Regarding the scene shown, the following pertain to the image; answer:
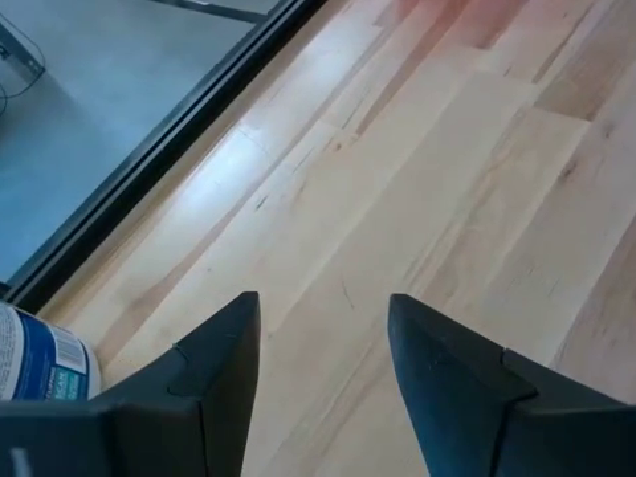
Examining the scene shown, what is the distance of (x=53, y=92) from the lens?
7.565 ft

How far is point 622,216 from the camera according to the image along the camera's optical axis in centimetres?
24.8

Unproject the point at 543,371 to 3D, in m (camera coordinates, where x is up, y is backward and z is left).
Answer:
(-0.021, -0.070, -0.036)

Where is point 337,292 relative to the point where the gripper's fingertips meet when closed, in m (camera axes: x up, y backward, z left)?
(-0.013, -0.161, -0.008)

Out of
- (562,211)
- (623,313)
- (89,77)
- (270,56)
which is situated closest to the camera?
(623,313)

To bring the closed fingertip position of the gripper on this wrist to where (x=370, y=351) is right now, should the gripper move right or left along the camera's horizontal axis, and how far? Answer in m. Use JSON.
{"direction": "right", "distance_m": 0.026}

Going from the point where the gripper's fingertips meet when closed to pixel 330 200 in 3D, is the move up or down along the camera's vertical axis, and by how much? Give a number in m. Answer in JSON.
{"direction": "up", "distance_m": 0.047}

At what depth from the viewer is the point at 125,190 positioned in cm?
35.4

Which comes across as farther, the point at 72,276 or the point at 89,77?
the point at 89,77

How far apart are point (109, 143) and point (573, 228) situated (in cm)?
203.0

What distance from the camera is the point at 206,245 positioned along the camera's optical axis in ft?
1.05

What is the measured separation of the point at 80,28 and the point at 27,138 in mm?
945

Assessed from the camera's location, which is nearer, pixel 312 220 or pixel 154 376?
pixel 154 376

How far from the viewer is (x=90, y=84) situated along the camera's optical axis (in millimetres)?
2237

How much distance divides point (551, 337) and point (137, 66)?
2.43 meters

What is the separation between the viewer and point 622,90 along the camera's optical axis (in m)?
0.29

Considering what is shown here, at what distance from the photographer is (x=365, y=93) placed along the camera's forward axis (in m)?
0.36

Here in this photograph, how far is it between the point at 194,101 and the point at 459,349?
36.9cm

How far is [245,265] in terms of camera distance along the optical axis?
0.30 metres

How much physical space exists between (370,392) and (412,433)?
0.096 ft

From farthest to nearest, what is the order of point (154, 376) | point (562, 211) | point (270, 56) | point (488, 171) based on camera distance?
point (270, 56)
point (488, 171)
point (562, 211)
point (154, 376)

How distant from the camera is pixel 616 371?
0.689 ft

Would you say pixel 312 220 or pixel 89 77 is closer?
pixel 312 220

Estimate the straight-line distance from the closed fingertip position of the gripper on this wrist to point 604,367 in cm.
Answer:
17.4

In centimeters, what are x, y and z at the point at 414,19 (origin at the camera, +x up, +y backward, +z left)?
(19.5, -38.9, -8.5)

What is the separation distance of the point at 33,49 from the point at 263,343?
3254mm

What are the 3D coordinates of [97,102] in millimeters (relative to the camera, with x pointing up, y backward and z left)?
(691, -2114, 1124)
